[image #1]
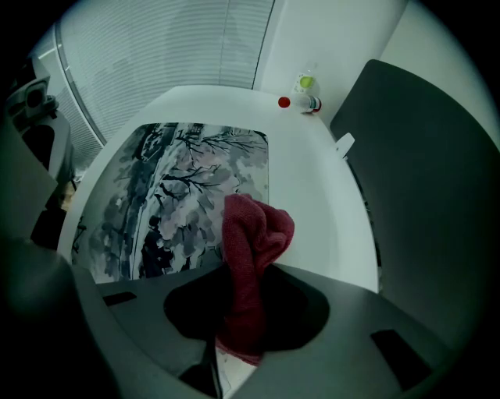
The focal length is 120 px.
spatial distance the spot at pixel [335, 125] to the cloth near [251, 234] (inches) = 15.1
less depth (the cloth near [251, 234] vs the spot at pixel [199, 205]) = cloth near [251, 234]
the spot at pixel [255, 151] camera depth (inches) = 7.6
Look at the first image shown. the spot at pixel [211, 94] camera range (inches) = 11.8
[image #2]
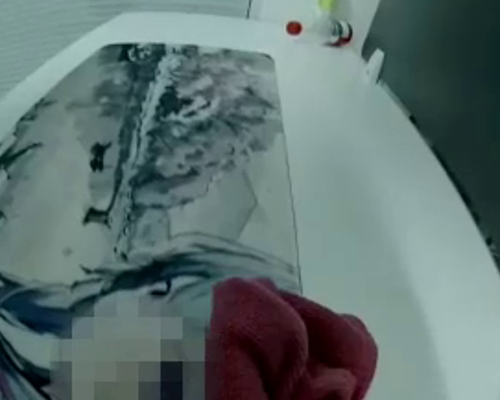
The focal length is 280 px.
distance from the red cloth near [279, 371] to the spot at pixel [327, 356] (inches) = 0.8
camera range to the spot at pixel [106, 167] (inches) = 9.3
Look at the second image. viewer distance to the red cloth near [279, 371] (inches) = 3.1
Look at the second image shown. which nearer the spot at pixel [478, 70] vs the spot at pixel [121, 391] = spot at pixel [121, 391]
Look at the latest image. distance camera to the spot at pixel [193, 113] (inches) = 12.4
